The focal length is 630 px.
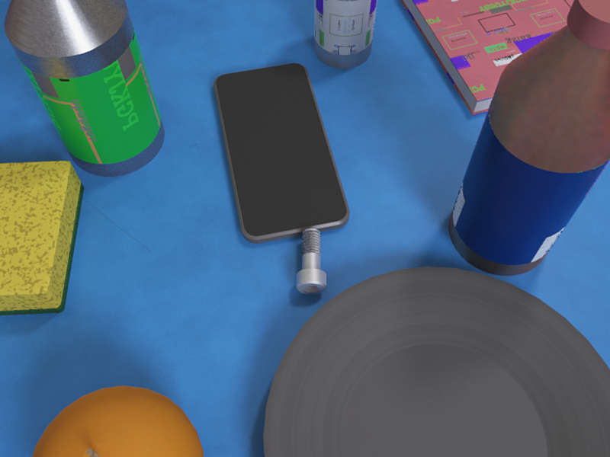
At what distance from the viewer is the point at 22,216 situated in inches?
15.30

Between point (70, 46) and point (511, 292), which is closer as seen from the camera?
point (70, 46)

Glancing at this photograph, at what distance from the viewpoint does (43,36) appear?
34.2 cm

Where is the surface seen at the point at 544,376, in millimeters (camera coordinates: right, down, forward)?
(136, 84, 357)

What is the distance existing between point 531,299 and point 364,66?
22.9cm

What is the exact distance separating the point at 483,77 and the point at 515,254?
15.8 cm

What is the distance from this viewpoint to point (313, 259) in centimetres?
39.0

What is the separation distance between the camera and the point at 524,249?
0.370 meters

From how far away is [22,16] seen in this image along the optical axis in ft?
1.120

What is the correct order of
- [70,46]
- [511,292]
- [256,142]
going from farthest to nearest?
[256,142] > [511,292] > [70,46]

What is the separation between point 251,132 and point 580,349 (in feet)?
0.842

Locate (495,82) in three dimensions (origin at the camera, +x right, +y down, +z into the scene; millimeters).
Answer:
(141, -108, 465)

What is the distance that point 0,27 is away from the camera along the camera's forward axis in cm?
52.2

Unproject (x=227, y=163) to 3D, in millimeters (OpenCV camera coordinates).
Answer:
(-55, -46, 448)

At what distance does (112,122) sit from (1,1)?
234 mm

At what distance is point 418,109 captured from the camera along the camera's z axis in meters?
0.473

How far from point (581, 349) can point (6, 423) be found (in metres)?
0.326

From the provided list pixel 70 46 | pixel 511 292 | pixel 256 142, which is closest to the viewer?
pixel 70 46

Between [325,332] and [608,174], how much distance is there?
0.777ft

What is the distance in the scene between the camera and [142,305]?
39.1cm

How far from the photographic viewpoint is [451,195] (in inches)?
17.02

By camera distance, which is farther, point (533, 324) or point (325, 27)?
point (325, 27)
